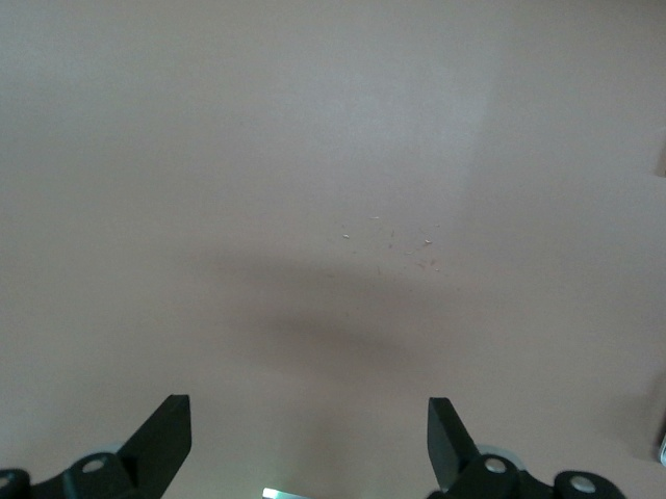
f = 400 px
<question>Can you tell how far the surface at column 566, row 119 is from the camera?</question>
<answer>20.6 in</answer>
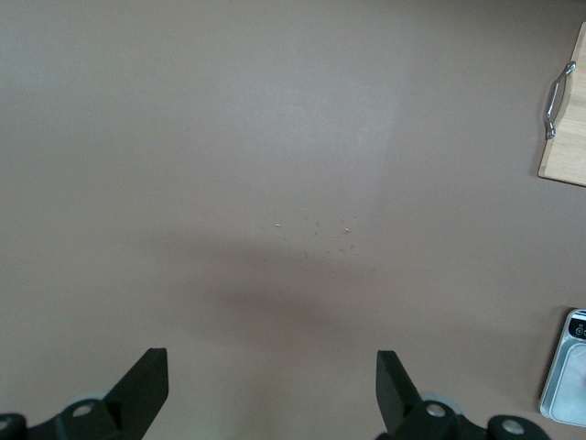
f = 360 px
<question>Can you tell how far the surface at column 480, row 249 is from the camera?</question>
<answer>23.4 in</answer>
